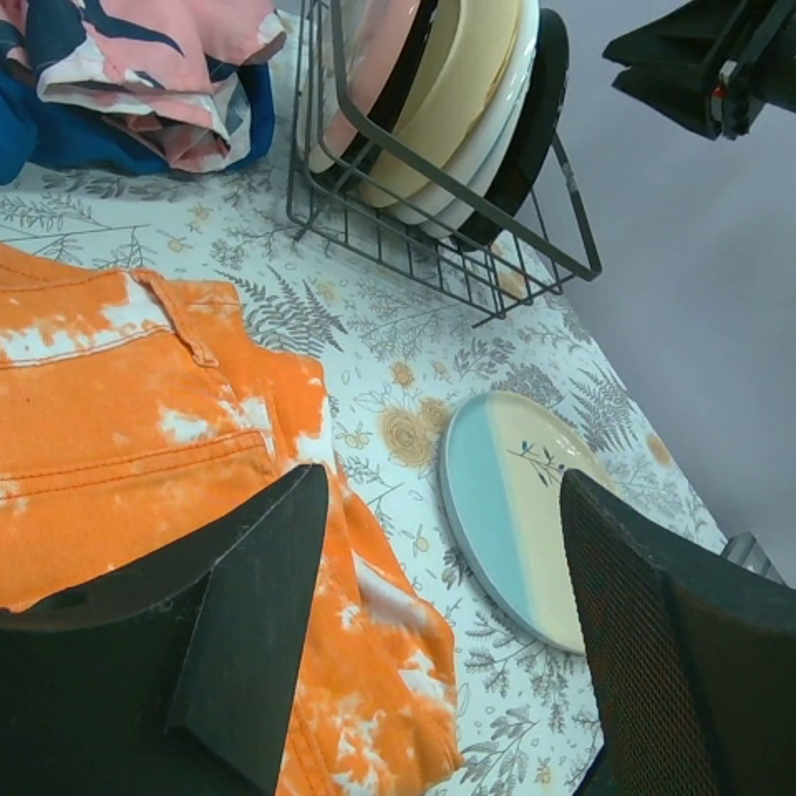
To be in line with the tan plate near x=475, y=32, the fingertips should slide 2.0 cm right.
For the fingertips to be even with the orange cloth near x=110, y=413, the arm must advance 8.5 cm.
The lateral offset of the orange cloth near x=110, y=413 from the gripper fingertips is 13.7 cm left.
In the gripper's forward direction, the gap from the tips to the blue-and-cream plate near x=508, y=451 measures 20.9 cm.
